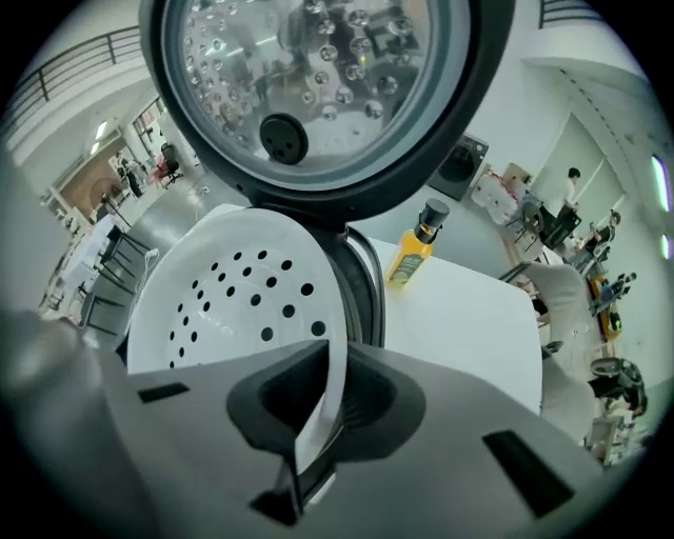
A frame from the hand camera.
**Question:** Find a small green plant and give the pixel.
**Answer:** Not in the image.

